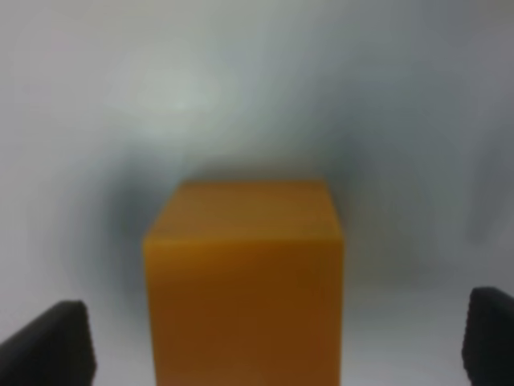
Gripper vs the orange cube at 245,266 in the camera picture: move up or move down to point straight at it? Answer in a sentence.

Going by the hand-eye camera, the hand must shift toward the orange cube at 245,266 up.

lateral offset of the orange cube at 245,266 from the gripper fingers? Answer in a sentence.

Lining my fingers up with the orange cube at 245,266 takes a sideways move of 0.6 centimetres left.

